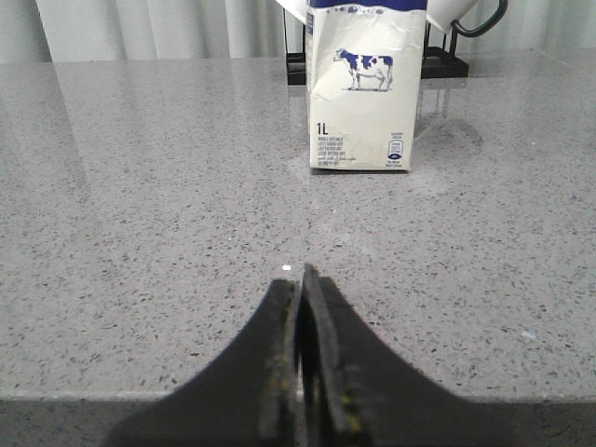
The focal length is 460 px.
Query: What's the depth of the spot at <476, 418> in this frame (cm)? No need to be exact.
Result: ~6 centimetres
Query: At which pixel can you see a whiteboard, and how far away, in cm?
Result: not in this picture
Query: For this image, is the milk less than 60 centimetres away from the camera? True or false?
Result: true
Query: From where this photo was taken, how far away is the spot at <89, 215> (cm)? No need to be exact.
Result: ~30 centimetres
